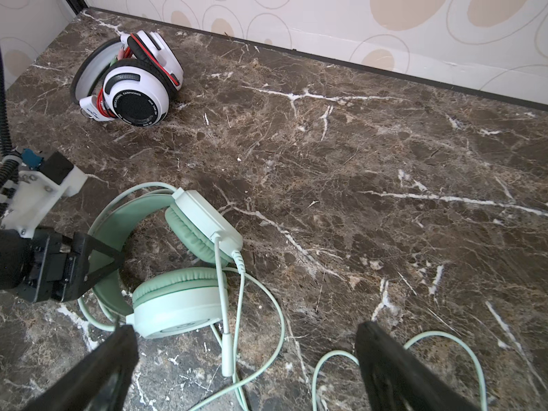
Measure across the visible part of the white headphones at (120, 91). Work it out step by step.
Real size ≈ 17.9 cm
Endpoints: (94, 118), (167, 45)
Apparent size = √((167 - 94)² + (118 - 45)²) = 103 px
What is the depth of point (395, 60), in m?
0.419
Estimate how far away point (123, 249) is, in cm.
34.7
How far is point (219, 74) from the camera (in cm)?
45.3
